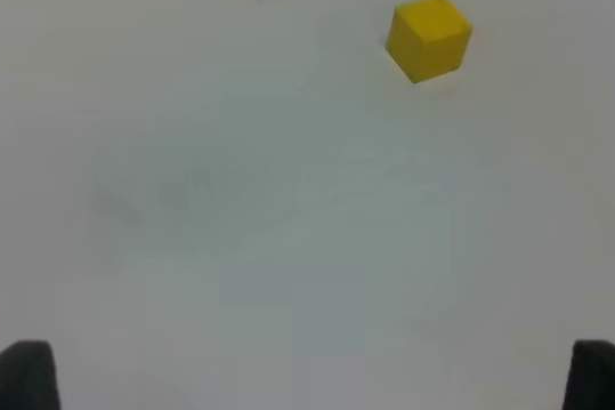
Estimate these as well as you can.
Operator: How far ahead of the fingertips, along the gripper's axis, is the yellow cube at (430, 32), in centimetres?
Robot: 36.6cm
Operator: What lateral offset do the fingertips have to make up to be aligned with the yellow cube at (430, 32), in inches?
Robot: 3.4in right
